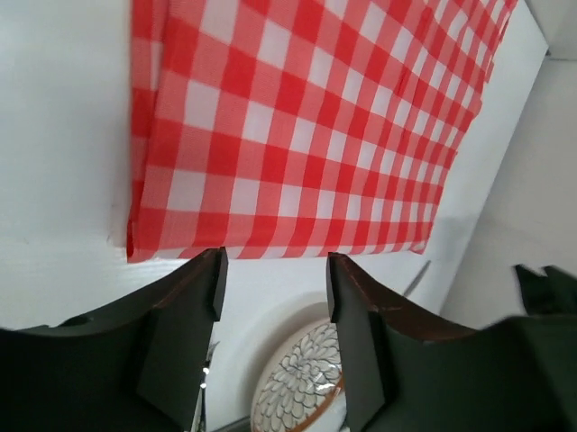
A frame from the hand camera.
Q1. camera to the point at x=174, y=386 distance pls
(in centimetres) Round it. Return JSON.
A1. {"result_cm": 10}

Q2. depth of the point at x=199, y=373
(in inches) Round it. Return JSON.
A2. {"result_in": 5}

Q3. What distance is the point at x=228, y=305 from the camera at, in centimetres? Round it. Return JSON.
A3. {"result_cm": 38}

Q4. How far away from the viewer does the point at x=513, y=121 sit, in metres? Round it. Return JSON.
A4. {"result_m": 0.75}

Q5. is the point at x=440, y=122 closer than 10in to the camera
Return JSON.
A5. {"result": false}

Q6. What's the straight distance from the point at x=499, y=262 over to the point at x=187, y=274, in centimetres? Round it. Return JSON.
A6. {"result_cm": 93}

